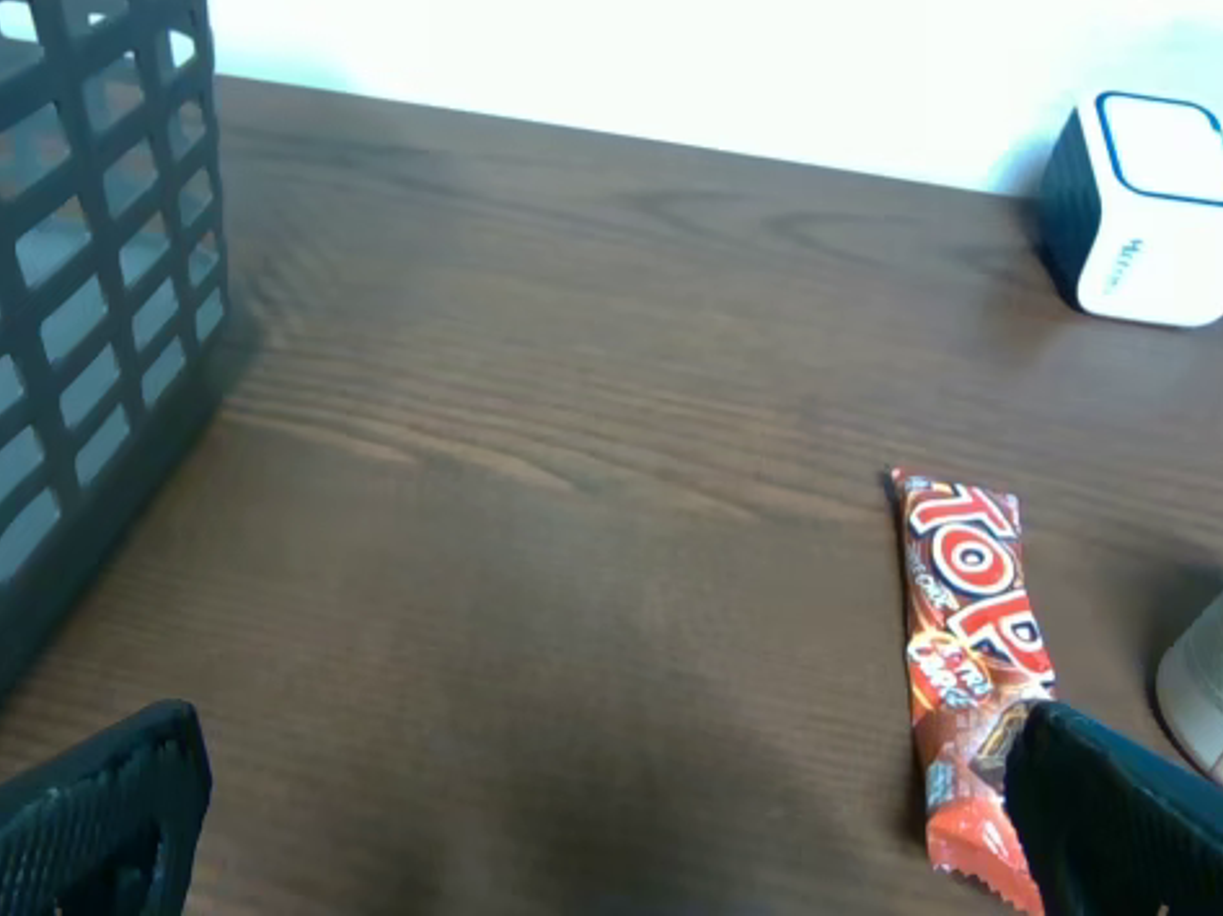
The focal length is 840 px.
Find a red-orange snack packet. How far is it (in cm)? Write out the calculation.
Position in the image: (976, 658)
Edges: (911, 695), (1053, 683)
Apparent size = sqrt((1053 - 911)^2 + (695 - 683)^2) = 143 px
Real size: about 4.4 cm
Depth = focal length * real size / apparent size = 840 * 4.4 / 143 = 25.8 cm
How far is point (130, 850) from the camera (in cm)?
8.3
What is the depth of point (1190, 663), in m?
0.263
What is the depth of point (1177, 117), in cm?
47.0
